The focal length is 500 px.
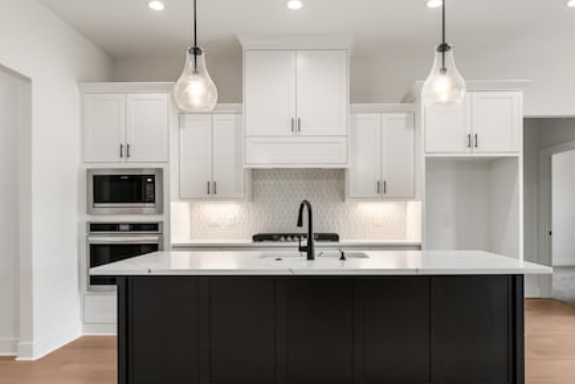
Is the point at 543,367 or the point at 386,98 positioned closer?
the point at 543,367

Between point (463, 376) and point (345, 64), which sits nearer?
point (463, 376)

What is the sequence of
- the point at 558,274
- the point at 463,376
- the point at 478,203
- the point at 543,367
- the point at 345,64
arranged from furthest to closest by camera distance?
1. the point at 558,274
2. the point at 478,203
3. the point at 345,64
4. the point at 543,367
5. the point at 463,376

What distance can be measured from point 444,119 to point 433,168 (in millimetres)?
1131

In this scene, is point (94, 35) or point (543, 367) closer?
point (543, 367)

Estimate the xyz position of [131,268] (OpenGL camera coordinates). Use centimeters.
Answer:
(-83, -41, -270)

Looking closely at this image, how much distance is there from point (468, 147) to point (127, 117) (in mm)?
3266

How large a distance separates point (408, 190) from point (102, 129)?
119 inches

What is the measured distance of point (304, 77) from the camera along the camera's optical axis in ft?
16.0

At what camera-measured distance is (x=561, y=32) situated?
186 inches

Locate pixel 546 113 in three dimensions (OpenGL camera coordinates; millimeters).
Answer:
(2782, 844, -5352)

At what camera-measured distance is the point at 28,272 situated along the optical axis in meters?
4.03

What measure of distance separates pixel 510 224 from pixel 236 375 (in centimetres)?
343

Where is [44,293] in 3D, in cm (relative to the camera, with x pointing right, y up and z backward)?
(-201, -84, -421)

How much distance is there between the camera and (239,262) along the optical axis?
2874mm

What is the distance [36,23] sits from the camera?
4223mm

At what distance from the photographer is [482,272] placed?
2.55 metres

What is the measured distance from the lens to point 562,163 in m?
10.1

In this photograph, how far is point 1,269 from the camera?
411 cm

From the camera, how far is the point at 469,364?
274 centimetres

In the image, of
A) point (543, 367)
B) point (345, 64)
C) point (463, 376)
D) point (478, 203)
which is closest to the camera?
point (463, 376)

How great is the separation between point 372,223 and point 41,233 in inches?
125

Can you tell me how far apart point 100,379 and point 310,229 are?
6.11ft
